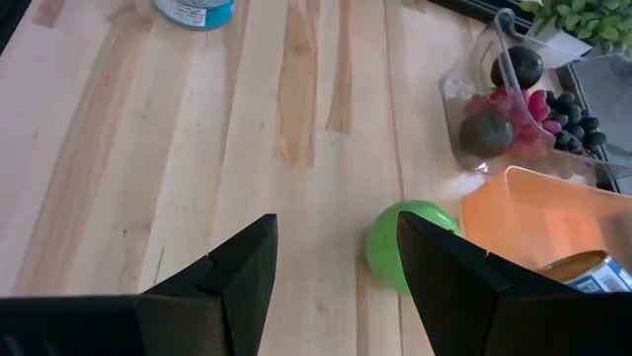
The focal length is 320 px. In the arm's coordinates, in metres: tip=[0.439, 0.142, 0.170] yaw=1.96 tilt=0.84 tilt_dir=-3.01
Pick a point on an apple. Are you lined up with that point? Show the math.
Apple: pixel (384, 245)
Where the gripper would land, going straight down: (266, 287)
Gap right in the picture ~ 0.087 m
Gap up in the picture ~ 0.031 m
Picture right, in the arm's axes = (cos(yaw), sin(yaw)) = (cos(1.96), sin(1.96)) = (-0.379, 0.925)
Picture up, in the arm's axes = (-sin(yaw), cos(yaw)) = (-0.925, -0.379)
Move = gap right * picture right + gap up * picture up = 0.087 * (-0.379, 0.925) + 0.031 * (-0.925, -0.379) = (-0.062, 0.069) m
Goal = tip + move = (0.439, 0.142) + (-0.062, 0.069) = (0.377, 0.211) m
Distance to move = sqrt((-0.062)**2 + 0.069**2) = 0.093 m
Lined up (within 0.02 m)? 0.093 >= 0.02, so no
